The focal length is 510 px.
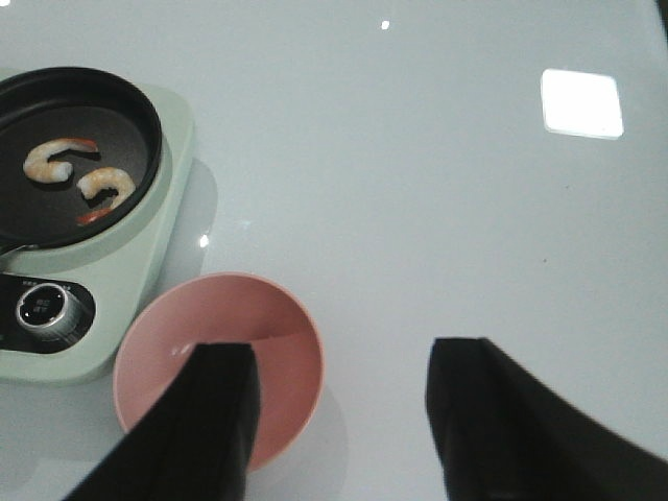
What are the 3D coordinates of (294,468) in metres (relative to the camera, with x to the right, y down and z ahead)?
(-0.025, 0.160, 0.360)

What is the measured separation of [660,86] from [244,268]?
1.636ft

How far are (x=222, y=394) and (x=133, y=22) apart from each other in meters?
0.58

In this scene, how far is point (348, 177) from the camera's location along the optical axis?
488 mm

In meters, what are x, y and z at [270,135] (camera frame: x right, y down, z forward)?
(-0.060, -0.102, 0.509)

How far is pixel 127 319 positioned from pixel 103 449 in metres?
0.10

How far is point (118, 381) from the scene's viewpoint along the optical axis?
0.32 m

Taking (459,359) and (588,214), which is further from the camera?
(588,214)

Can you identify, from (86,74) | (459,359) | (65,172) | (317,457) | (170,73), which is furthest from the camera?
(170,73)

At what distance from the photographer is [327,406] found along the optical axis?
38.1 centimetres

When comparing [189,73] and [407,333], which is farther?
[189,73]

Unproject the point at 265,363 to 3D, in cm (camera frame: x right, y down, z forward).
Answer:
(-4.8, 9.2, 37.7)

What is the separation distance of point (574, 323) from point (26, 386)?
1.399 feet

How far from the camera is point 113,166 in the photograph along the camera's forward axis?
40.8 centimetres

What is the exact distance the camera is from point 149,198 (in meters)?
0.39

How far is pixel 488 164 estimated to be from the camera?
0.51 m

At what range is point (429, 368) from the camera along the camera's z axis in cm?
10.5

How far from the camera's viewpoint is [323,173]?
0.49 metres

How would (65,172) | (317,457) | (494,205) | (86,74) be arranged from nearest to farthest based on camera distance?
1. (317,457)
2. (65,172)
3. (86,74)
4. (494,205)

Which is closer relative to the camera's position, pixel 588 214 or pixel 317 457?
pixel 317 457

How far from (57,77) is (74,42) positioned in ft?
0.50

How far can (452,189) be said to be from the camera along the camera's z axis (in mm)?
488

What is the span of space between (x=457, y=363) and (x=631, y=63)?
0.63 m
